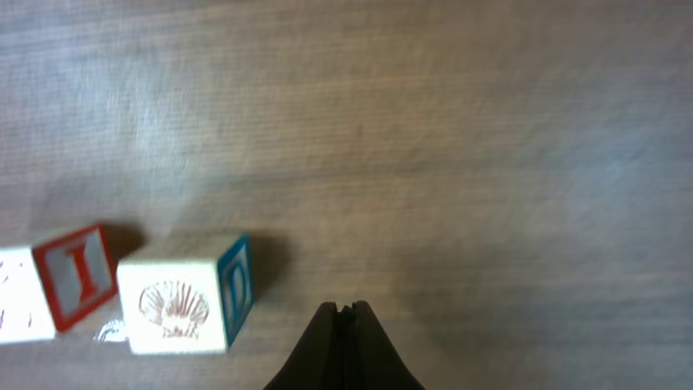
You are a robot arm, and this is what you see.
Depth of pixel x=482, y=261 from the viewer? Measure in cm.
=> It's about 13.0 cm away.
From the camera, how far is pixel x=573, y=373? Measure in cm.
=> Roughly 13.8 cm.
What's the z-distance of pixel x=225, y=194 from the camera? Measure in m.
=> It's 0.127 m away.
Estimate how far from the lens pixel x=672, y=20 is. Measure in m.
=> It's about 0.112 m away.
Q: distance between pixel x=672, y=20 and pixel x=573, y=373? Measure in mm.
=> They're about 130 mm apart.
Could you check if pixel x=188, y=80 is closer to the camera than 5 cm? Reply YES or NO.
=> NO
